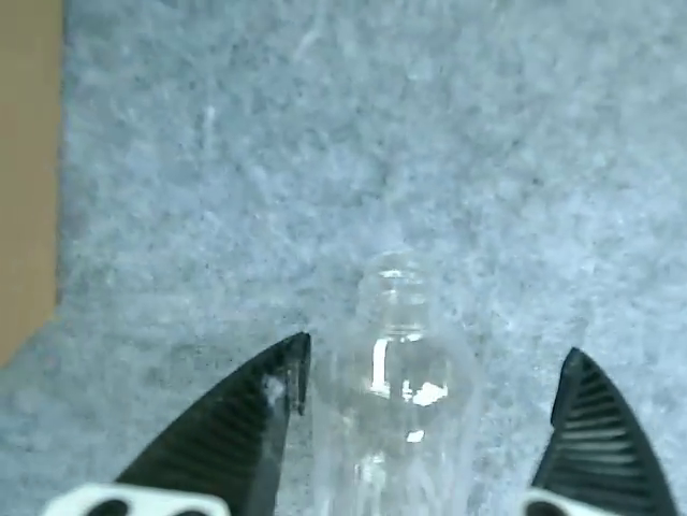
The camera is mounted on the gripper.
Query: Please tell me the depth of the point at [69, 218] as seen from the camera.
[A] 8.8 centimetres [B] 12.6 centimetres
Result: [B]
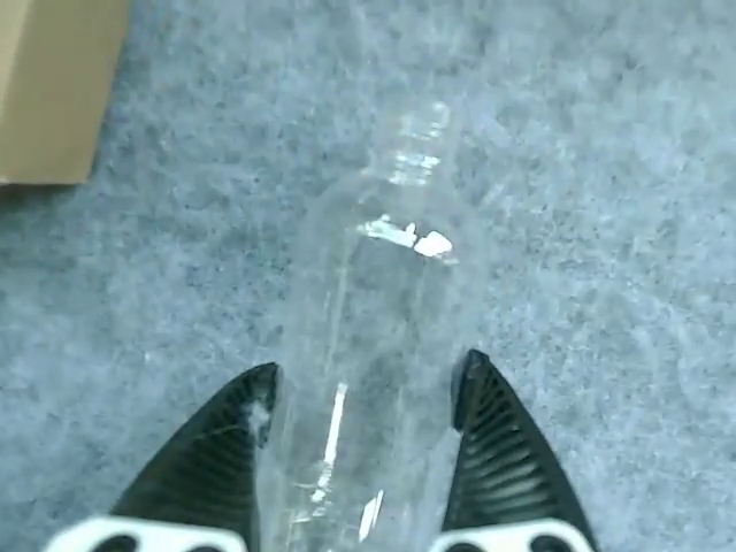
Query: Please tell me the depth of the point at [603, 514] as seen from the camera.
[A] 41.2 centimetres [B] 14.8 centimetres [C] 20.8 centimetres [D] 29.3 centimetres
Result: [B]
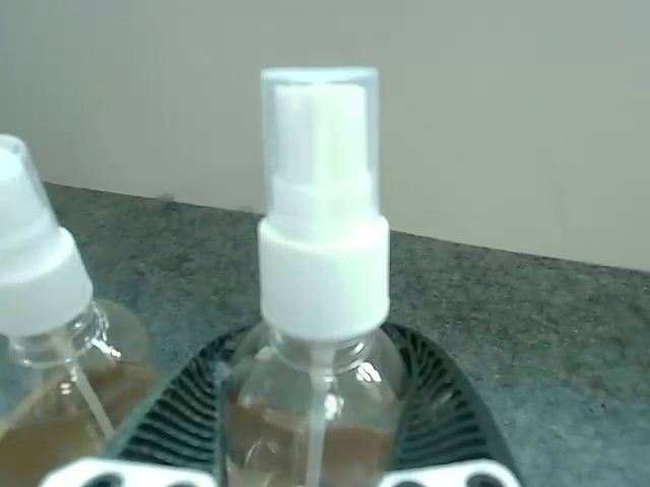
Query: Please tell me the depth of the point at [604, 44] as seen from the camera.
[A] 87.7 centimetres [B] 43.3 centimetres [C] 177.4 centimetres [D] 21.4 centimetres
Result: [D]
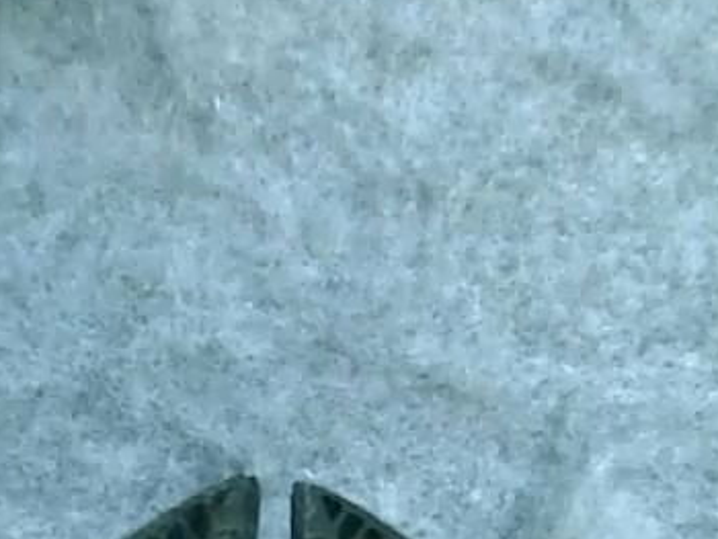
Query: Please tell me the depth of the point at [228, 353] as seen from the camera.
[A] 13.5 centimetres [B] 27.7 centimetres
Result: [A]
